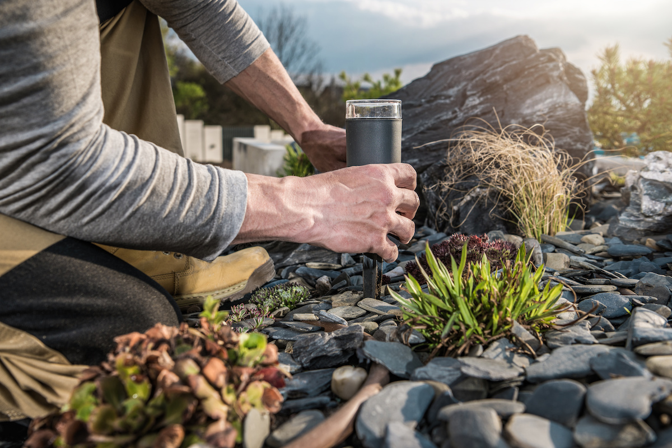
**What depth does the camera see the green foliage near <476, 302> at?
A: 65.5 centimetres B: 117.9 centimetres**
A

**What depth would a depth sensor at the camera report for the flat stone near <565, 363>?
A: 92.6 centimetres B: 58.6 centimetres**
B

**Straight-line distance, the green foliage near <476, 302> to the yellow leather work boot near <201, 273>?
A: 168.7 centimetres B: 44.3 centimetres C: 86.5 centimetres D: 22.7 centimetres**
B

**How far back from the surface at <133, 307> is the yellow leather work boot near <201, 273> along the optical axis?
A: 27.7 centimetres B: 92.0 centimetres C: 50.4 centimetres**
A

